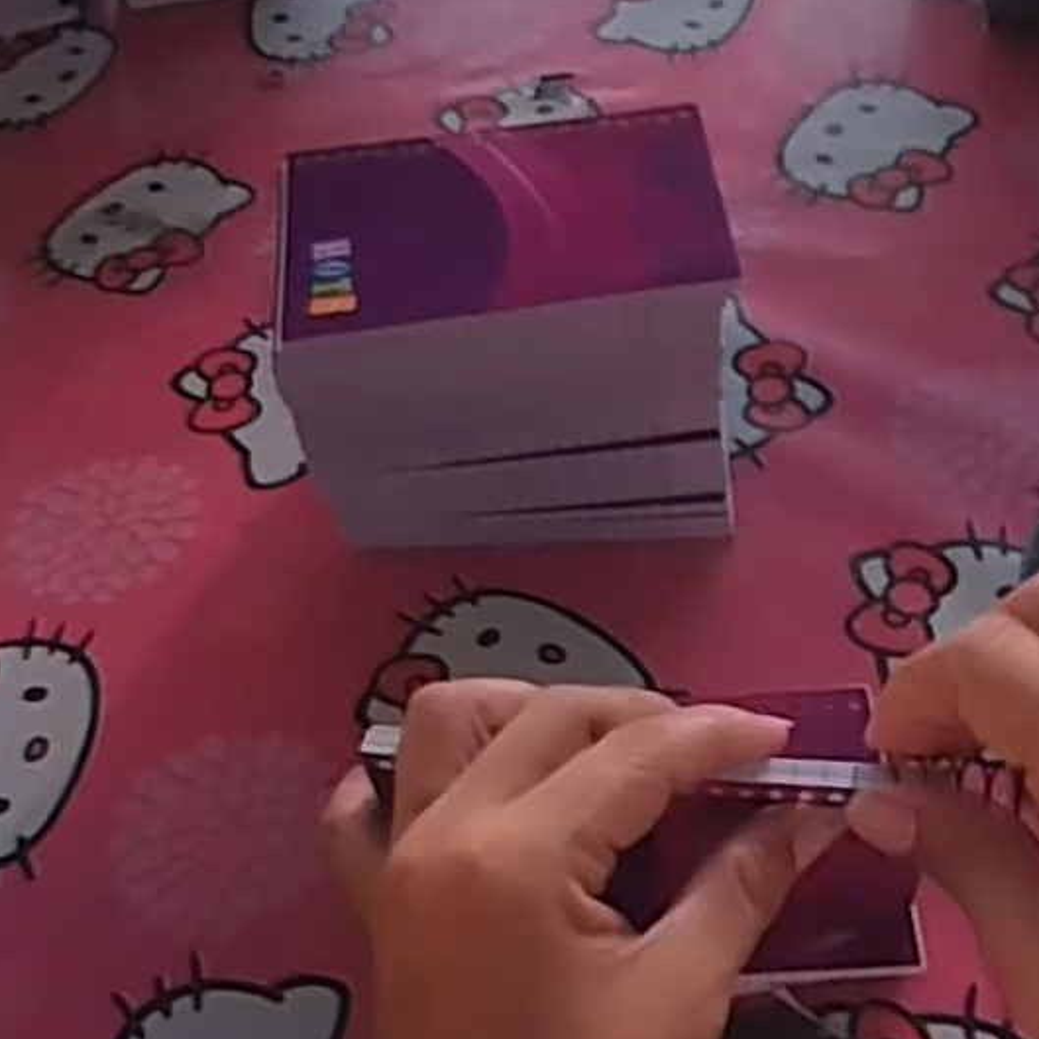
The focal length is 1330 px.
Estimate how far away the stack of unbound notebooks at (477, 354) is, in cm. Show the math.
Endpoints: (273, 325), (724, 325)
Physical span ~ 14.7 cm
Apparent span = 724 - 273 = 451 px
Distance from the camera = focal length * physical span / apparent span = 1330 * 14.7 / 451 = 43.4 cm
